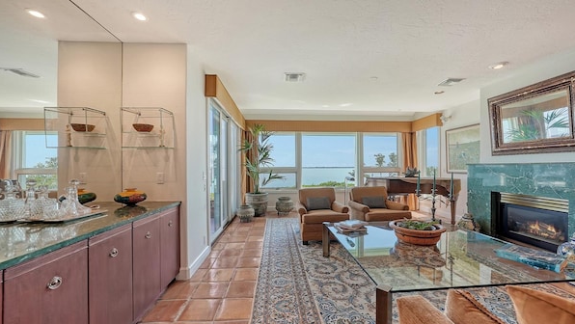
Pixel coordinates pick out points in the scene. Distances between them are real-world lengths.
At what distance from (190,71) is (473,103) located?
5.24 metres

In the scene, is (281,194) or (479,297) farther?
(281,194)

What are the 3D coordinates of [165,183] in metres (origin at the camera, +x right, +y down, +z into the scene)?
(-1.26, 0.23, 2.58)

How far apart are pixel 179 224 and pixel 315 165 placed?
183 inches

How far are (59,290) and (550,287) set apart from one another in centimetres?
374

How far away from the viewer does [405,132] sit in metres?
6.73

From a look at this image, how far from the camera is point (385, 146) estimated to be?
6.89 m

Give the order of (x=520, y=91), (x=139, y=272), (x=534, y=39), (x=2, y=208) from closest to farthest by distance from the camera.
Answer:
1. (x=2, y=208)
2. (x=139, y=272)
3. (x=534, y=39)
4. (x=520, y=91)

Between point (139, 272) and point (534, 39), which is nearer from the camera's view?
point (139, 272)

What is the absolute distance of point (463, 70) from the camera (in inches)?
133

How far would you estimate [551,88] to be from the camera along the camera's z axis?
2.97 m

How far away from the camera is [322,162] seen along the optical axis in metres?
6.81

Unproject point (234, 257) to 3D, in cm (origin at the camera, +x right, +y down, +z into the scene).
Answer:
(-67, 124, 319)

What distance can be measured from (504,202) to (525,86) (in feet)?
5.57

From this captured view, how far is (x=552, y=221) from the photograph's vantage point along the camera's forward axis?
3110 mm

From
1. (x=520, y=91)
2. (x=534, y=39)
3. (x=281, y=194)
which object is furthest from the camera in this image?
(x=281, y=194)

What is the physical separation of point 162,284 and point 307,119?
5.16m

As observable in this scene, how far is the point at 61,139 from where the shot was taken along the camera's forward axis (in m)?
2.01

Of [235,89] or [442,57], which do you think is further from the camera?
[235,89]

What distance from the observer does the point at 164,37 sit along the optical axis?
249 centimetres

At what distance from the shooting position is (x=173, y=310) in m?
2.04

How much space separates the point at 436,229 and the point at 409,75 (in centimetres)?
237

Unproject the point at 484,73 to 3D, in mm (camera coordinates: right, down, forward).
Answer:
(2781, -1241, 3481)
